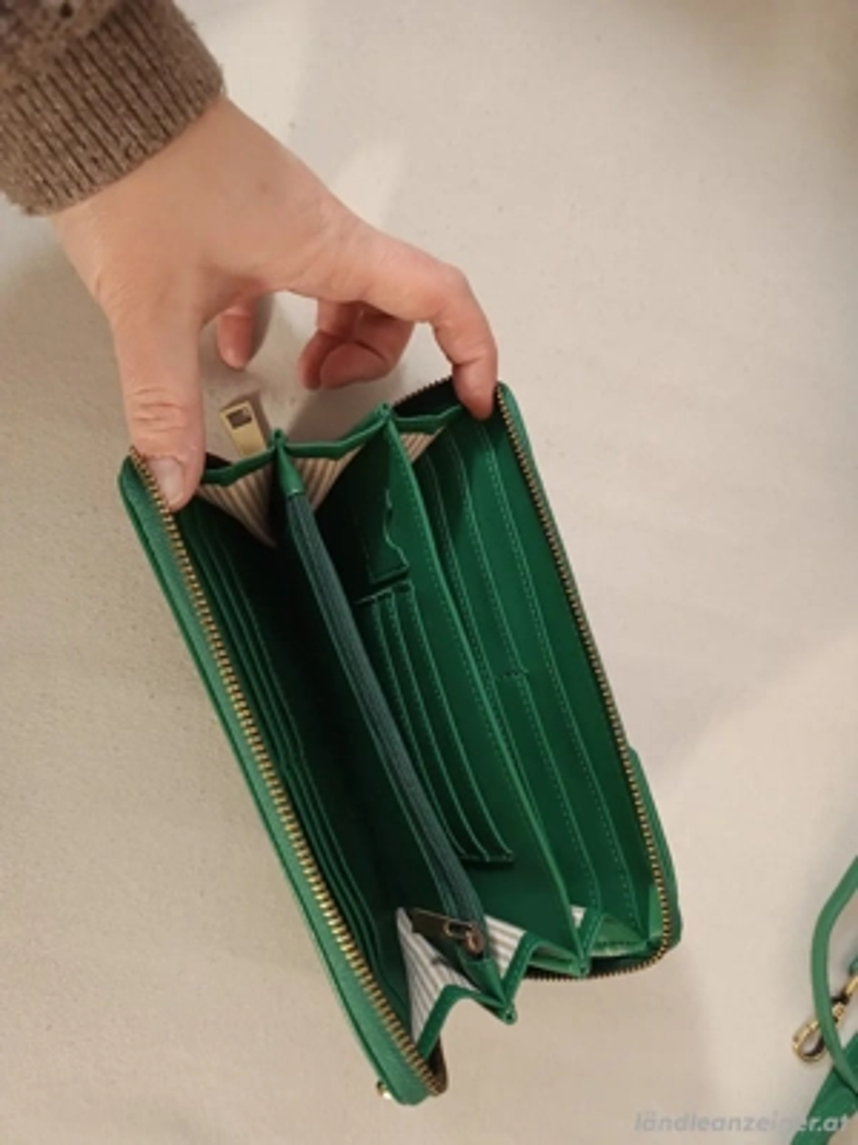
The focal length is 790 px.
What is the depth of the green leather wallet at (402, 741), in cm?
27.9
